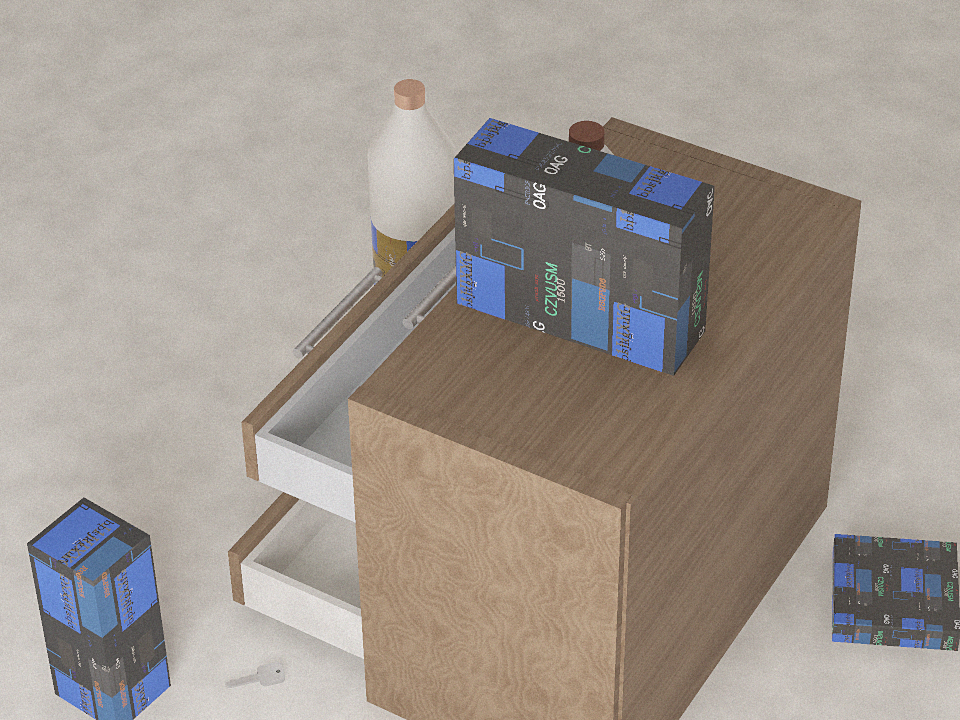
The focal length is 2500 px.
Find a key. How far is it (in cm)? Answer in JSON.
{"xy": [262, 675], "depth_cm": 227.4}
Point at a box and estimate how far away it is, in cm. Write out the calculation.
Position in the image: (582, 244)
Opposite edges: (455, 208), (707, 284)
Size in the image = sqrt((707 - 455)^2 + (284 - 208)^2) = 263 px
Actual size: about 21.3 cm
Distance = focal length * actual size / size in the image = 2500 * 21.3 / 263 = 202.5 cm
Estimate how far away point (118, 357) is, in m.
2.610
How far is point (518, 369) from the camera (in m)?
2.034
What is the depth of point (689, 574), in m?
2.112
